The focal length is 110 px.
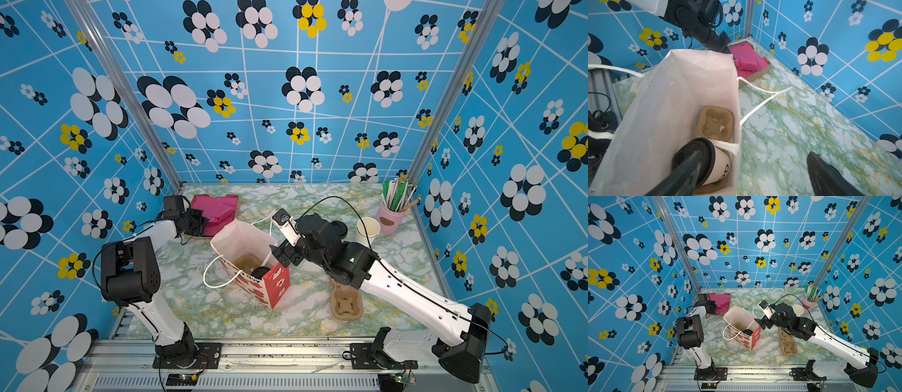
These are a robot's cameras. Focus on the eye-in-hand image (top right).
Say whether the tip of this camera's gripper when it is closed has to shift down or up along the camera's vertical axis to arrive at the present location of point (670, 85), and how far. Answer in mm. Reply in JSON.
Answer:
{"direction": "up", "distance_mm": 68}

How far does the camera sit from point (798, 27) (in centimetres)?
53.7

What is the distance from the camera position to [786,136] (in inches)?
16.51

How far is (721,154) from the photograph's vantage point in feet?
0.88

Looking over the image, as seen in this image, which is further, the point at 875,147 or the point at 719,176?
the point at 875,147

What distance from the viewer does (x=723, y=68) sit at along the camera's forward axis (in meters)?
0.24

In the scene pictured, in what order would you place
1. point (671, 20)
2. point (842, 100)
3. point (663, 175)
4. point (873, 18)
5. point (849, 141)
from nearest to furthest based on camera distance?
point (663, 175) → point (671, 20) → point (873, 18) → point (849, 141) → point (842, 100)

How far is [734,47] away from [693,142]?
0.49 meters

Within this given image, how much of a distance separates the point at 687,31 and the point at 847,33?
55.0 cm

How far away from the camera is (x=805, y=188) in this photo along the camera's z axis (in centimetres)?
33.9

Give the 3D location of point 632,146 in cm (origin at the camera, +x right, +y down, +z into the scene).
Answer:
(-14.9, 5.9, 13.4)

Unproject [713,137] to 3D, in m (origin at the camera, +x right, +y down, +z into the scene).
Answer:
(-0.120, 0.118, 0.326)

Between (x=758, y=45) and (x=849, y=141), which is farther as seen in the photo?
(x=758, y=45)

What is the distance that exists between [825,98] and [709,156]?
1.972 ft

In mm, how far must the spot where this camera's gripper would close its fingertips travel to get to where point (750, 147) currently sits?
308

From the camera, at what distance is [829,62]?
502 mm

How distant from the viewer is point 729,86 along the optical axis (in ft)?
0.95

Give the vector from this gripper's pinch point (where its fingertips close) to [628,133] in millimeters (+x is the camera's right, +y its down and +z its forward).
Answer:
(-147, -8, 35)

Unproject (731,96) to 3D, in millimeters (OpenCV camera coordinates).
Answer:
(-68, 5, 331)

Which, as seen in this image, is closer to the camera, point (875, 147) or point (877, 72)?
point (877, 72)

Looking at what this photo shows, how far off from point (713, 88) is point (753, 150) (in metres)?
0.24

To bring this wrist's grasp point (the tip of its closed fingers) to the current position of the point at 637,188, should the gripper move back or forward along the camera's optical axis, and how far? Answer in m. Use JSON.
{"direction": "forward", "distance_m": 0.045}

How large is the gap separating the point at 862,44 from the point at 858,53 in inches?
1.29

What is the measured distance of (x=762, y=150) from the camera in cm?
38.0

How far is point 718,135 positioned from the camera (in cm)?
37.4

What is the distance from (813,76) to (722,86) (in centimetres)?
50.1

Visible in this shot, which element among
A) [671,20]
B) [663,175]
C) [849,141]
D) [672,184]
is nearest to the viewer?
[672,184]
